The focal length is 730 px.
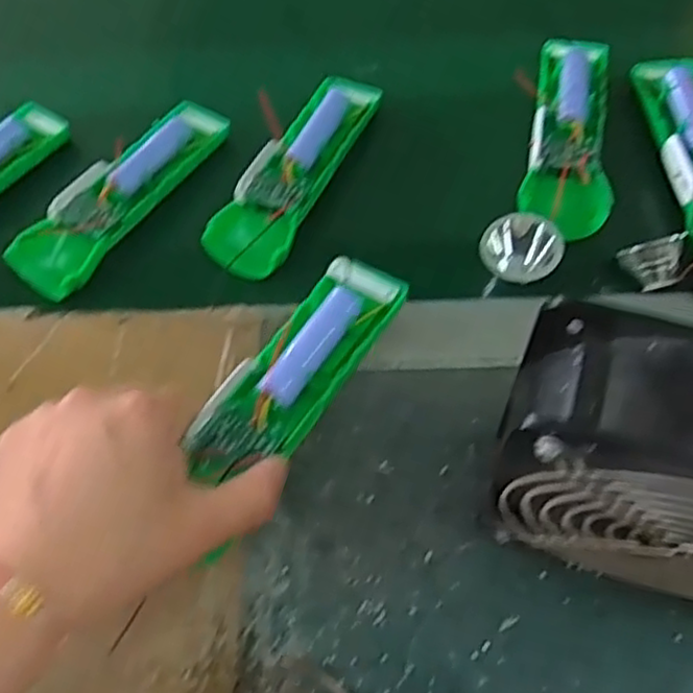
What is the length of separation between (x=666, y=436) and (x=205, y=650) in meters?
0.23

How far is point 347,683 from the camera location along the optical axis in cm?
33.2

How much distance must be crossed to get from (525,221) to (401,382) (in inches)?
4.36

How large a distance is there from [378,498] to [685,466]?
0.17 meters

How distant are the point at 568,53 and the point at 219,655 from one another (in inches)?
15.66

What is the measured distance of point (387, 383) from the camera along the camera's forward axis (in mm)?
389

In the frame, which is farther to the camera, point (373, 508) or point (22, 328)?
point (22, 328)

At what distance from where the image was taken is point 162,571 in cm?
26.0

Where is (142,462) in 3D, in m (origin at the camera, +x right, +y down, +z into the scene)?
(-0.073, 0.042, 0.262)

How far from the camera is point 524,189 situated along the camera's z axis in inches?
16.45

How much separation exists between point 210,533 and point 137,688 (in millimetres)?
111

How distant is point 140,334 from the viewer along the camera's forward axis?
1.345 ft

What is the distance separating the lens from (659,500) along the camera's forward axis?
0.25 meters

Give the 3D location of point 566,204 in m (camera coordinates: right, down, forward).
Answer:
(0.128, -0.083, 0.424)

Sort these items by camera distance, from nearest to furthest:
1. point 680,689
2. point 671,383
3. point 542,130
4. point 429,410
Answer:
1. point 671,383
2. point 680,689
3. point 429,410
4. point 542,130

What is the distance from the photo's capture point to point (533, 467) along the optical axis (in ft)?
0.85

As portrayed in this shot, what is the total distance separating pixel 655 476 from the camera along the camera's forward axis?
0.23 meters

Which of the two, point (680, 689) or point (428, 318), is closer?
point (680, 689)

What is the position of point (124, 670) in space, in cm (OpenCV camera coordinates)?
(-10.1, 14.8, 33.3)

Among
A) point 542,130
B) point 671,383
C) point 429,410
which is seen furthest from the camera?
point 542,130

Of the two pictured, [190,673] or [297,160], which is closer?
[190,673]

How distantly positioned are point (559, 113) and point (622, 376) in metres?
0.24

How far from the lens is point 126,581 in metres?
0.25
